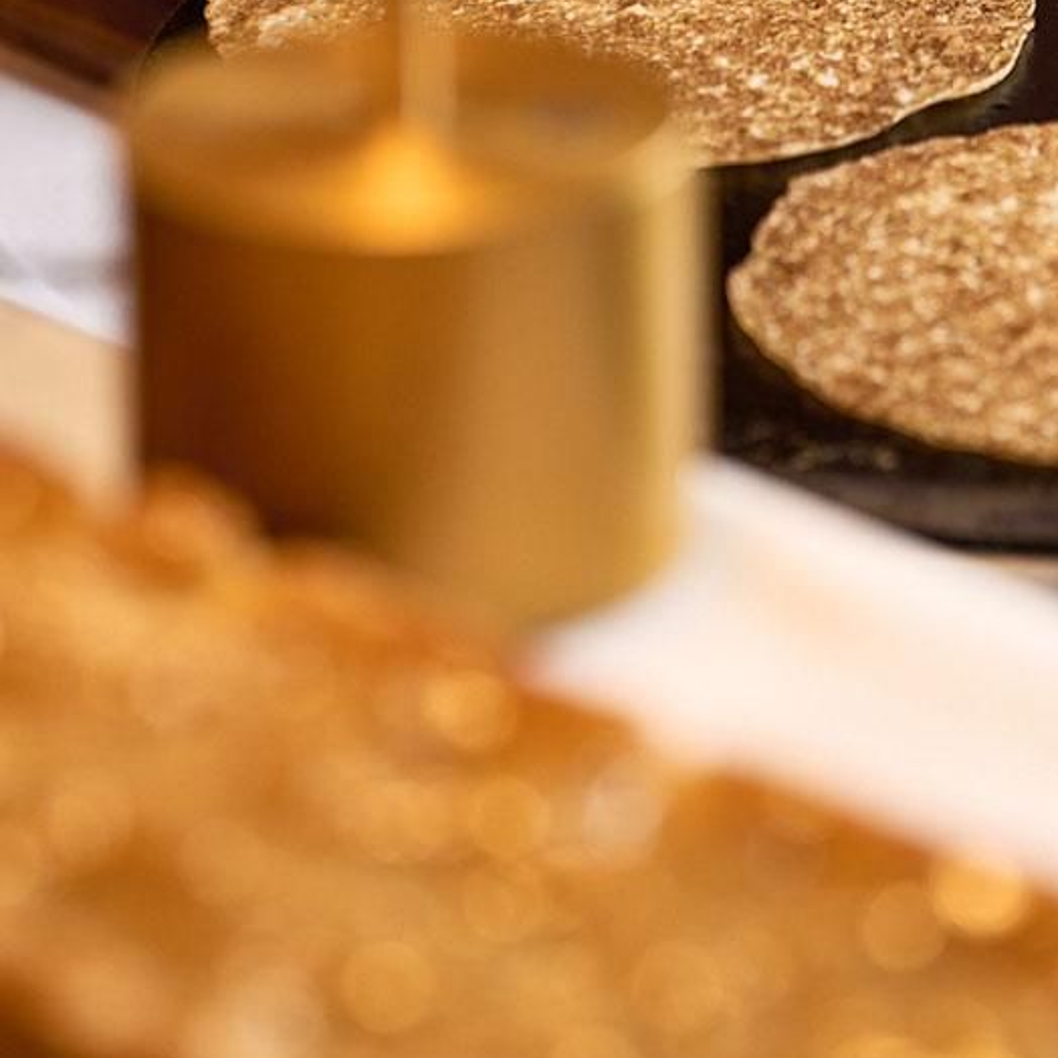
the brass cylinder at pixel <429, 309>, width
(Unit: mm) 86
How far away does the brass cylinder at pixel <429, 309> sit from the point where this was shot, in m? 0.863
